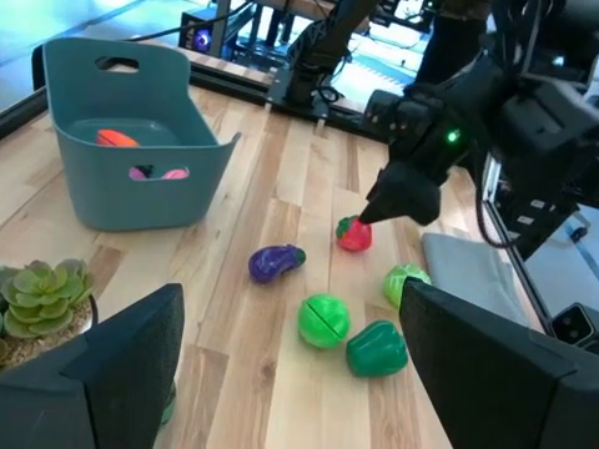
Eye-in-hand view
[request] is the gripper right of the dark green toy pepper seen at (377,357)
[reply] No
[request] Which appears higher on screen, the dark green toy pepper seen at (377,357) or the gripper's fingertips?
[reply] In the frame, the gripper's fingertips appear higher than the dark green toy pepper seen at (377,357).
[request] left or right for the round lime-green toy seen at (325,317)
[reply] Right, that's it.
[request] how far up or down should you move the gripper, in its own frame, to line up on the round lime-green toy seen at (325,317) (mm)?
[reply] Shift 147 millimetres down.
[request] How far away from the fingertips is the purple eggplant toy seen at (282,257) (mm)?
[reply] About 330 millimetres straight-line.
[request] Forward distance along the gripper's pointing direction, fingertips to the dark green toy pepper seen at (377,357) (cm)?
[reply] 20.6 centimetres along the approach axis.
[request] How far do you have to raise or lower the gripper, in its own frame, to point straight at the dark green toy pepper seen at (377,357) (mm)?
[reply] Shift 178 millimetres down.
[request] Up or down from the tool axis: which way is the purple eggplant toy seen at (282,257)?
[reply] Move the gripper down.
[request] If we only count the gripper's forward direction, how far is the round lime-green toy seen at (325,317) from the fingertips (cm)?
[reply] 22.5 centimetres ahead.
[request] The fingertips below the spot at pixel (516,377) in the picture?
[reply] No.
